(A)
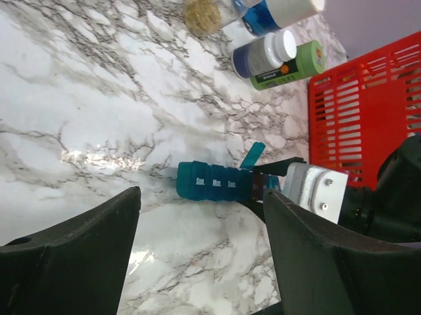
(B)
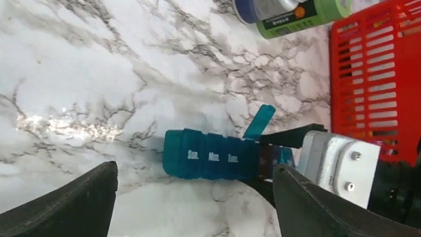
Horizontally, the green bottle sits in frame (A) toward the right.
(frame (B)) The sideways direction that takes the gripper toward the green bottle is right.
